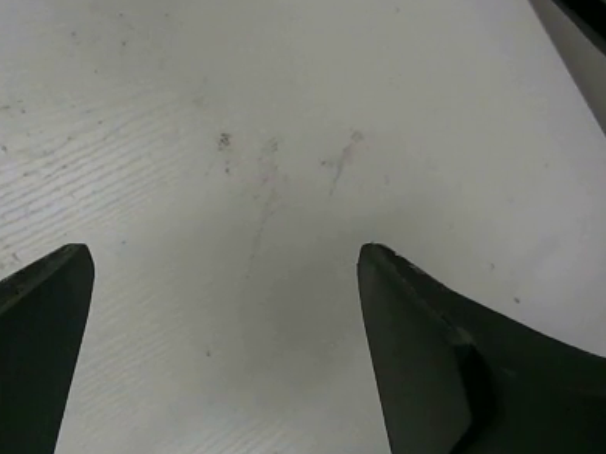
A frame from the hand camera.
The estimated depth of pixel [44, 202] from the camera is 0.27m.
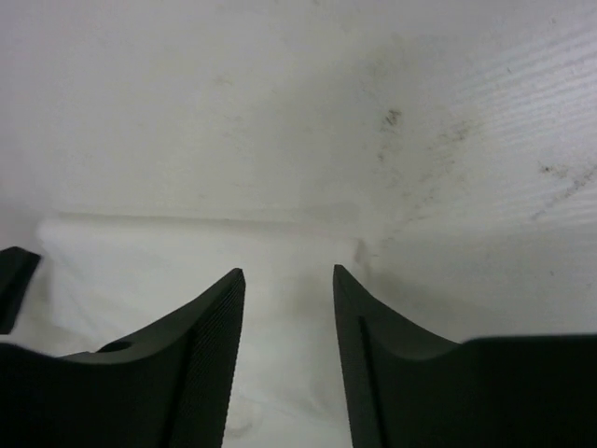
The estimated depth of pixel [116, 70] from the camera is 0.29m.
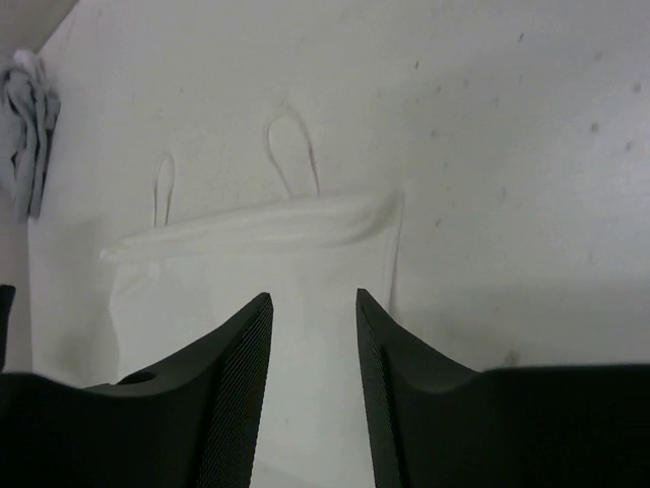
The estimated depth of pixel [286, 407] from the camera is 0.28m.
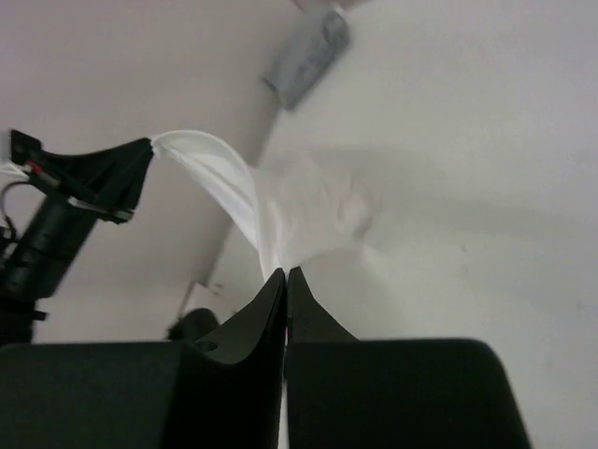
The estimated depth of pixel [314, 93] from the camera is 0.72m.
